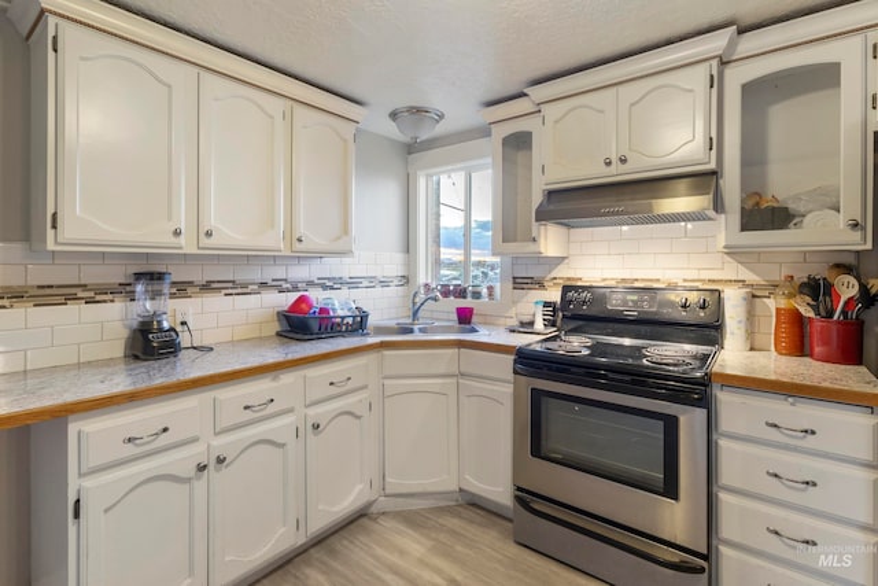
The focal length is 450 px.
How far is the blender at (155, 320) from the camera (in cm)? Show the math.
Edge pixels: (155, 271), (155, 359)
Real size ≈ 36.8 cm
Apparent size = 359 − 271 = 88 px
Distance = focal length × real size ÷ apparent size = 450 × 36.8 ÷ 88 = 188.2 cm
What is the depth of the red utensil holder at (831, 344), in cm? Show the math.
Edge pixels: (808, 341), (862, 341)
Real size ≈ 20.4 cm
Apparent size = 862 − 808 = 54 px
Distance = focal length × real size ÷ apparent size = 450 × 20.4 ÷ 54 = 170.0 cm
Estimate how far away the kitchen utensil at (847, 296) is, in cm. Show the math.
Edge pixels: (841, 274), (840, 319)
Real size ≈ 16.6 cm
Apparent size = √((841 − 840)² + (319 − 274)²) = 45 px
Distance = focal length × real size ÷ apparent size = 450 × 16.6 ÷ 45 = 166.0 cm
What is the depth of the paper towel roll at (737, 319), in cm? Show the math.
Edge pixels: (737, 287), (737, 351)
Real size ≈ 28.1 cm
Apparent size = 351 − 287 = 64 px
Distance = focal length × real size ÷ apparent size = 450 × 28.1 ÷ 64 = 197.6 cm
